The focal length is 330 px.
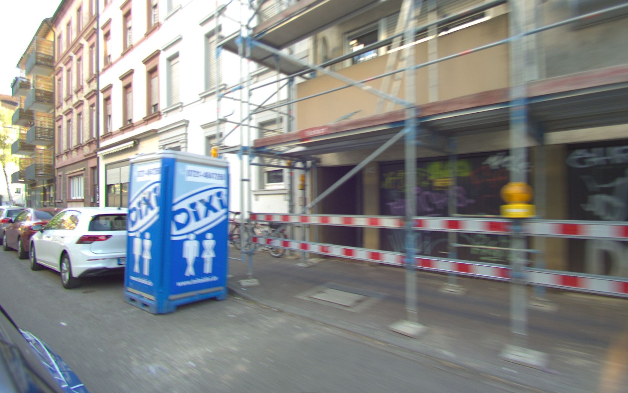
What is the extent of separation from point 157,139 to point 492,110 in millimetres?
12629

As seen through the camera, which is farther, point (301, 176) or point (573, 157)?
point (301, 176)

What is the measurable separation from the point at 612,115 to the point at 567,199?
1.20m

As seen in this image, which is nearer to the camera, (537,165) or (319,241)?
(537,165)

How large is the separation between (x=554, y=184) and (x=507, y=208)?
719 millimetres

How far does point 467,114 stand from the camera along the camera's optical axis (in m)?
3.73

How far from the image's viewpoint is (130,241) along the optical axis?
5958 mm

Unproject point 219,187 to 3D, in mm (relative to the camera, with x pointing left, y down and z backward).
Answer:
(1415, -117, -5144)

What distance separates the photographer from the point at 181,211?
15.1 ft

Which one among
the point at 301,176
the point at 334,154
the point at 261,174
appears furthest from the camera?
the point at 261,174

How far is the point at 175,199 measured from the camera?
454 centimetres

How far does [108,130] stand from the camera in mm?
17709

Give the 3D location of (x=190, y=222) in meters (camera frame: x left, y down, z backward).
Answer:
(1.71, 0.38, -4.70)

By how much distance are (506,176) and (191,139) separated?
9.78 metres

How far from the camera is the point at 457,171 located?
18.6 feet

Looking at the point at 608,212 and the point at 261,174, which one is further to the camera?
the point at 261,174

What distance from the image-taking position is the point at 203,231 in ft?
16.0

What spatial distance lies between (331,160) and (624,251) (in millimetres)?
5006

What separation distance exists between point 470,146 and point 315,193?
341 cm

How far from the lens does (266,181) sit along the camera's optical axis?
910cm

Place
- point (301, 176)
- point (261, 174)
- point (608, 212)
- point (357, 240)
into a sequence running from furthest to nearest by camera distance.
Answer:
point (261, 174) → point (357, 240) → point (301, 176) → point (608, 212)

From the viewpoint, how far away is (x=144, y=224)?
15.4 feet

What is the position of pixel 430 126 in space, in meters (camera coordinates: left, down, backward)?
(-1.50, -0.83, -4.03)
